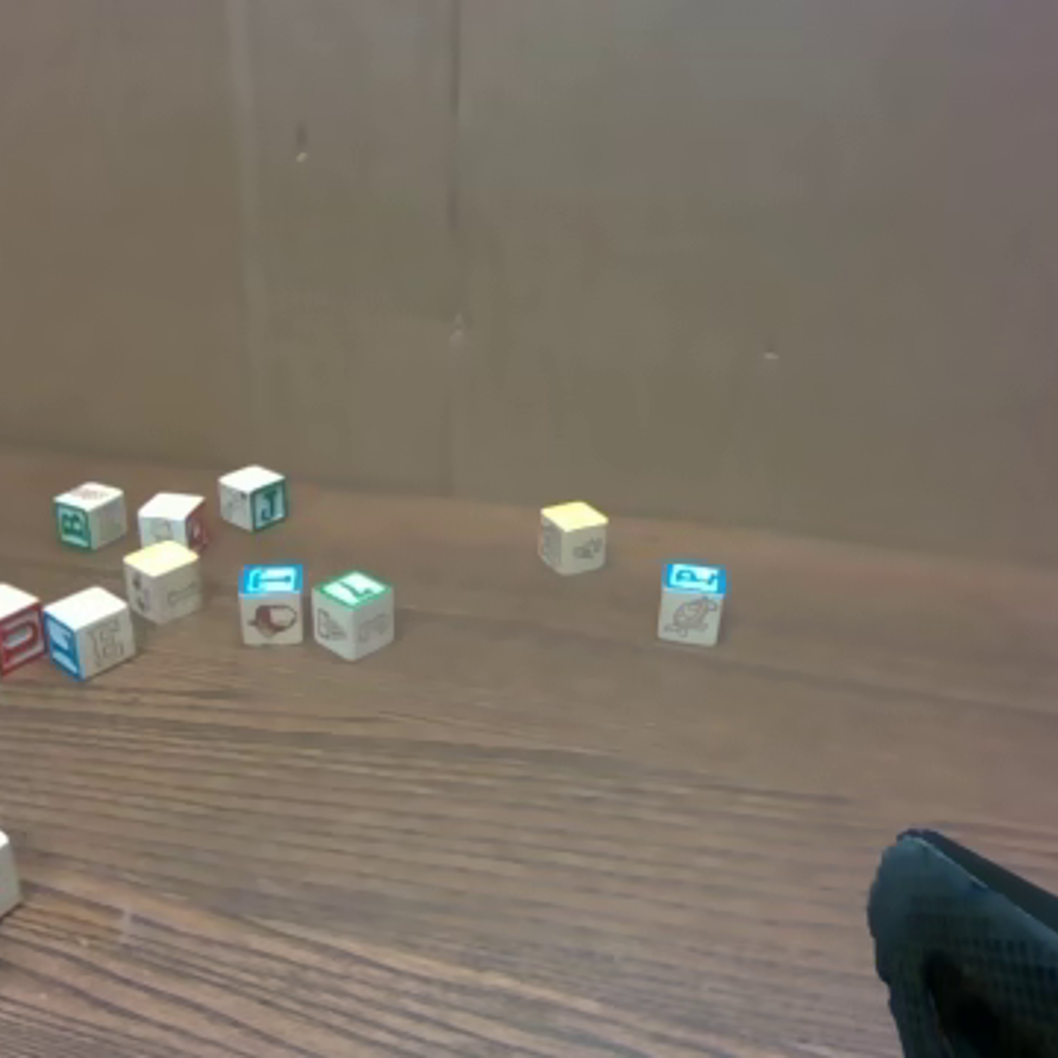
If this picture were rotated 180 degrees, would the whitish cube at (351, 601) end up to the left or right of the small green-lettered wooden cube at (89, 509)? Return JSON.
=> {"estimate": "left"}
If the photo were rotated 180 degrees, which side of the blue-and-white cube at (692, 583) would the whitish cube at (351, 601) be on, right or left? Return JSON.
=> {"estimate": "right"}
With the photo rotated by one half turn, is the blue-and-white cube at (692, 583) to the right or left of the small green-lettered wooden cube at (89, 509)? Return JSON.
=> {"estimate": "left"}
